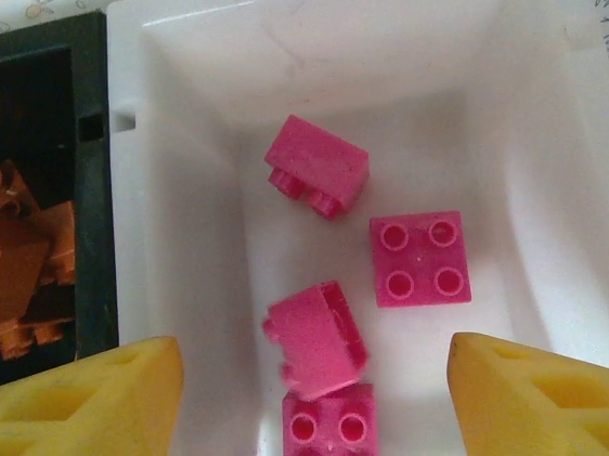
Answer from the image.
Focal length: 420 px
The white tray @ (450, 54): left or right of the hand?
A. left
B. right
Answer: B.
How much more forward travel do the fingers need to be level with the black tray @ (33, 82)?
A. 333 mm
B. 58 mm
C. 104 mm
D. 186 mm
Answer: B.
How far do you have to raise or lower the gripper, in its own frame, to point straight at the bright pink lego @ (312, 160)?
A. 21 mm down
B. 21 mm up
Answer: B.
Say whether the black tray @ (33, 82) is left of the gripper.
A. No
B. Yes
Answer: B.
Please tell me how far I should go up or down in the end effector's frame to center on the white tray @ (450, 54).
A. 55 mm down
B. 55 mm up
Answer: B.
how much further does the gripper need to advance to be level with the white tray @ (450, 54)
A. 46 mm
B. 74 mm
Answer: B.
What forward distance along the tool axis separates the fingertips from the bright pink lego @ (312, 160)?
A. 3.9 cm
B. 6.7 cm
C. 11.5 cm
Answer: B.
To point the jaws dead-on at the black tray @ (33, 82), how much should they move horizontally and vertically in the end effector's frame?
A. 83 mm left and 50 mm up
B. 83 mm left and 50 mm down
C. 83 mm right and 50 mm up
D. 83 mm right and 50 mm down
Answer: A.
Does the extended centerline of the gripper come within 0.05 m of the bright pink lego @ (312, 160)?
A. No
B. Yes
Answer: B.
